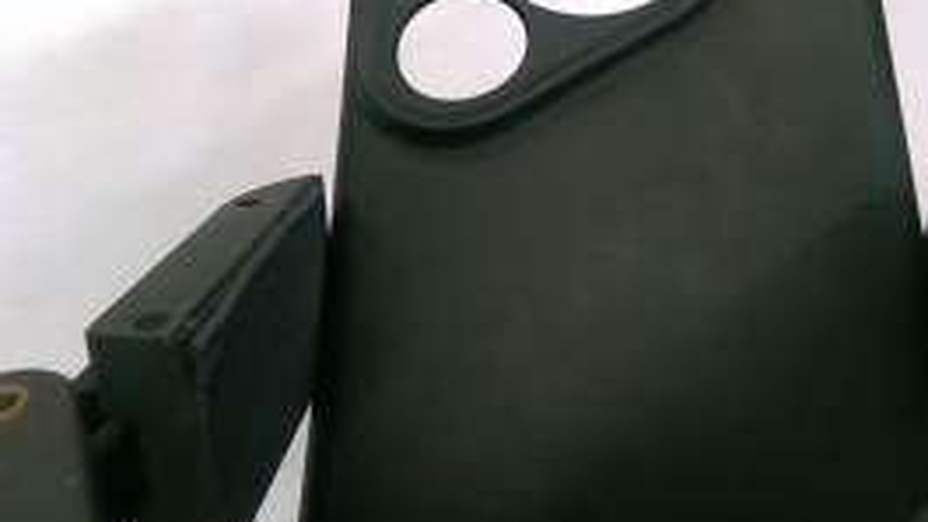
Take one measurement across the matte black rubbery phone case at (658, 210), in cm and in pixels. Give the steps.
Physical span: about 7.3 cm
Opposite edges: (337, 210), (915, 210)
Span in pixels = 915 - 337 = 578 px
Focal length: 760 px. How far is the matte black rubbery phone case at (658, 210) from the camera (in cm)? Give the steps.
Distance from the camera = focal length * physical span / span in pixels = 760 * 7.3 / 578 = 9.6 cm
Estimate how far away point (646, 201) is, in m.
0.10
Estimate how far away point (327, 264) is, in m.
0.10
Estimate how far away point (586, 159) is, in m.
0.10
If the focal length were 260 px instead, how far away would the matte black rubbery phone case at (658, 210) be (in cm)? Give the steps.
Distance from the camera = focal length * physical span / span in pixels = 260 * 7.3 / 578 = 3.3 cm
